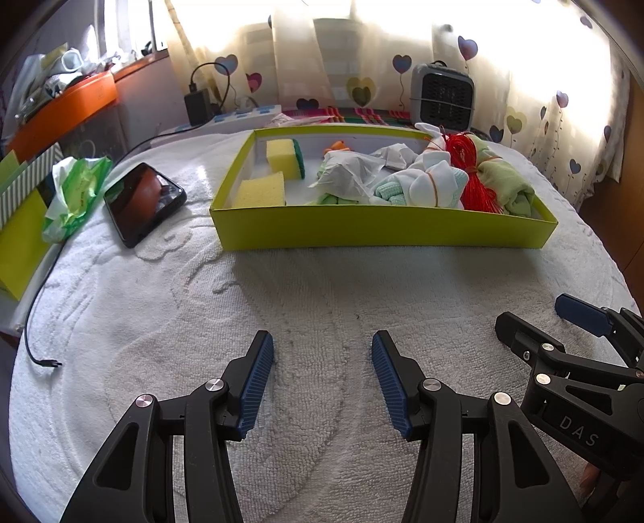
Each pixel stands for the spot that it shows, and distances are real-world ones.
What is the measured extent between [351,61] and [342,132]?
30.7 cm

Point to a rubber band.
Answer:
(434,183)

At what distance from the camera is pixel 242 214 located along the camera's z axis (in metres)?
0.134

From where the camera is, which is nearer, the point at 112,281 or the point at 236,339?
the point at 236,339

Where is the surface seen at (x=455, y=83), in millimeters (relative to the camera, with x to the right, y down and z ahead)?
(223, -314, 274)

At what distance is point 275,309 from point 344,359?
4.7 cm

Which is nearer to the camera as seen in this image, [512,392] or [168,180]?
[512,392]

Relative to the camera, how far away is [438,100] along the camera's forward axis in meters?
0.307

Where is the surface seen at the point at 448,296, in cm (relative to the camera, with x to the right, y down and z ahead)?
(7.9, 1.4, 13.9)

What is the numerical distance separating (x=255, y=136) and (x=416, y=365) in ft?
0.820

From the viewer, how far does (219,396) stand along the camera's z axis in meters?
0.070

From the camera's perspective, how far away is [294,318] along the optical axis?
13.3 cm

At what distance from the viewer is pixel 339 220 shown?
0.460 ft

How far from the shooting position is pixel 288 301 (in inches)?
5.48

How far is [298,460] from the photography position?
0.086m

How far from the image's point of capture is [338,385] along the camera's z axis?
0.109 m

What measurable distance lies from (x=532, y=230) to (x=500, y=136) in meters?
0.482
